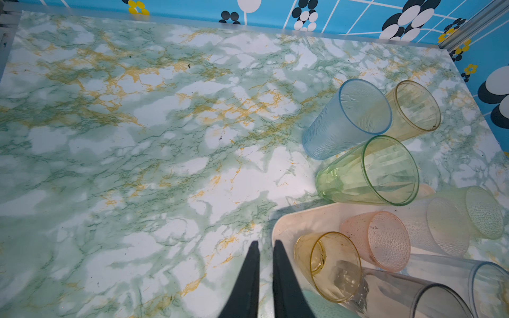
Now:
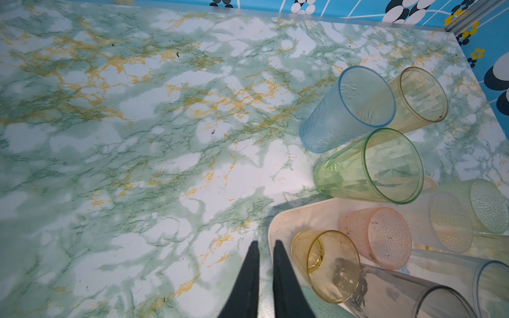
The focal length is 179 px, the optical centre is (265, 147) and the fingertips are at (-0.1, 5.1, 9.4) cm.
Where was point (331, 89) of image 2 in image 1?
[332, 100]
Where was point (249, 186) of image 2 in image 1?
[254, 190]
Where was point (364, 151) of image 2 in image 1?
[362, 156]
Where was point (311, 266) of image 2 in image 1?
[314, 269]
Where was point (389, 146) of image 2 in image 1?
[386, 153]
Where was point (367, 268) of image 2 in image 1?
[367, 270]
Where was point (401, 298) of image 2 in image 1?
[400, 297]
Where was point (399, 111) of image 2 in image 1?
[395, 121]
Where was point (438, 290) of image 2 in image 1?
[434, 287]
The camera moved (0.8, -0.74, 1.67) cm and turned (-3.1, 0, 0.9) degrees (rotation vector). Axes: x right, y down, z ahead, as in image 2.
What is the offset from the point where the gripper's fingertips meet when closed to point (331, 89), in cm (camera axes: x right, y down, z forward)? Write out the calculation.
Same point in image 1: (332, 100)
Lens distortion: small
Corrected for the turn = (332, 100) rotated by (3.1, 0, -0.9) degrees = (332, 88)
Parallax in x = 332 - 331 = 1 px, too small to triangulate
Depth ≈ 23.9 cm
Right of the camera ≈ 8.7 cm
Down from the camera ≈ -7.2 cm
Offset = (right, down, depth) - fingertips = (8.7, -7.2, 23.9) - (-0.1, 5.1, 9.4) = (8.8, -12.3, 14.5) cm
Between the fingers? no
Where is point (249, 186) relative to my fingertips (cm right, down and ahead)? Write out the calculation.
Same point in image 1: (254, 190)
Lens distortion: small
Corrected for the turn = (254, 190) rotated by (3.1, 0, -0.9) degrees = (255, 180)
Parallax in x = 255 - 249 = 6 px, too small to triangulate
Depth ≈ 29.9 cm
Right of the camera ≈ -2.7 cm
Down from the camera ≈ 6.1 cm
Offset = (right, down, depth) - fingertips = (-2.7, 6.1, 29.9) - (-0.1, 5.1, 9.4) = (-2.6, 1.0, 20.5) cm
Between the fingers? no
